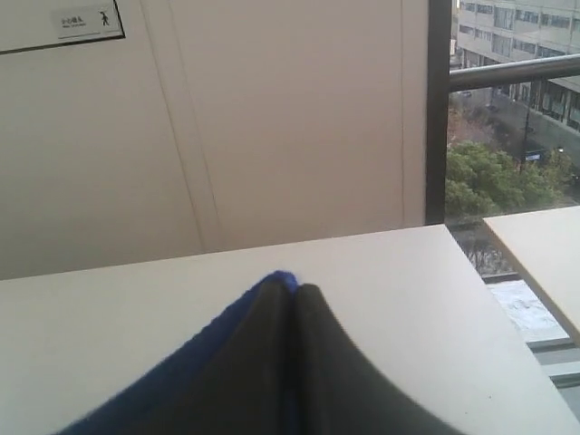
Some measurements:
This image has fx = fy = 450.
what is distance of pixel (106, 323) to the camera 27.9 inches
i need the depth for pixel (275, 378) 3.0 inches
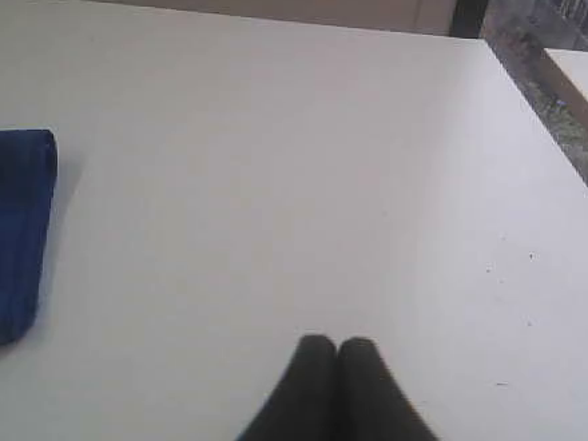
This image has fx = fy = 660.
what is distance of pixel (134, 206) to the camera 16.2 inches
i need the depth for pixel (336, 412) 3.7 inches
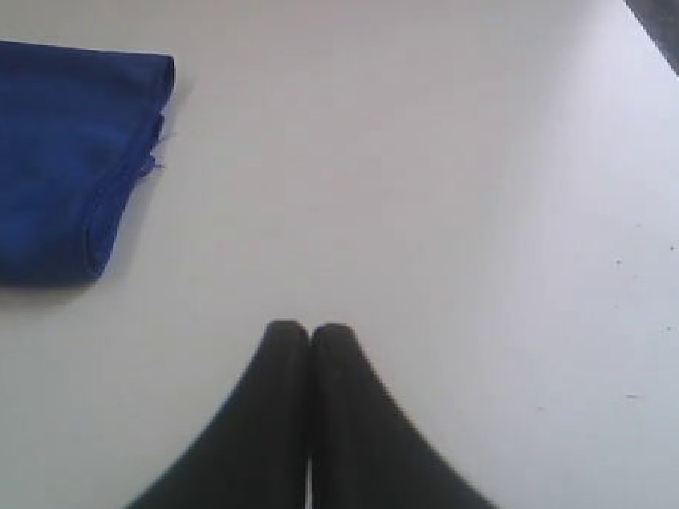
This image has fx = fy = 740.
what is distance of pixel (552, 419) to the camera 12.4 inches
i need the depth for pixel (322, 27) 22.2 inches
